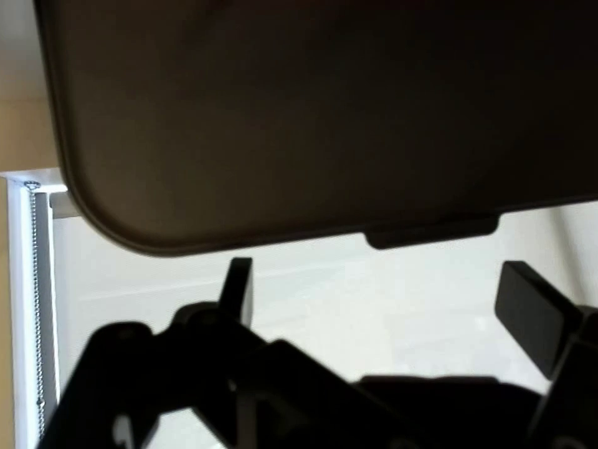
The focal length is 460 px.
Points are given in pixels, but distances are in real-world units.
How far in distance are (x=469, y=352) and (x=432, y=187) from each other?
65.4cm

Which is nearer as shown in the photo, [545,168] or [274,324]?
[545,168]

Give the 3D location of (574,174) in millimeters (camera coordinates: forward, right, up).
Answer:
(156, 93, 17)

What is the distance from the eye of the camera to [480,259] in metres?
0.757

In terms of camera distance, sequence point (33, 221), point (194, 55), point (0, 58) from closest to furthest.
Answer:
point (194, 55) < point (0, 58) < point (33, 221)

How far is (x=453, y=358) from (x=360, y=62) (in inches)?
26.38

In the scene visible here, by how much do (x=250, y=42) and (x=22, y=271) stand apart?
23.11 inches

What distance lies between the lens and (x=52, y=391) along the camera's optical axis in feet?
1.999

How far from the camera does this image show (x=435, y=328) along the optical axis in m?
0.723

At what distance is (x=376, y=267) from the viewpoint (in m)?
0.726

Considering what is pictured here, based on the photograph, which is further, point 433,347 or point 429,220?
point 433,347

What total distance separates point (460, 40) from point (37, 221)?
65.7 centimetres

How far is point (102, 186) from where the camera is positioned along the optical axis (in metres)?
0.137

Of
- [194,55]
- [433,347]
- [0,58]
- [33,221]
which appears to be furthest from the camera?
[433,347]

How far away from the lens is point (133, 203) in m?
0.138

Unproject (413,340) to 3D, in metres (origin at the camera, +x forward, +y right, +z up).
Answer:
(0.715, 0.177, -0.181)

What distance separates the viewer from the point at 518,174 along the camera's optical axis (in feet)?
0.502

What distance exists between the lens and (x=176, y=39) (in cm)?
13.7

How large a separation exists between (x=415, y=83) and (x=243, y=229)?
0.071m

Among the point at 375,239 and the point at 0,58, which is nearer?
the point at 375,239

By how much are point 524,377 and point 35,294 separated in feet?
2.432

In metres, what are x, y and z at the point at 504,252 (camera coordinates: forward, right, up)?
(0.767, 0.341, -0.046)

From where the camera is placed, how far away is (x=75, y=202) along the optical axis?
0.137 m
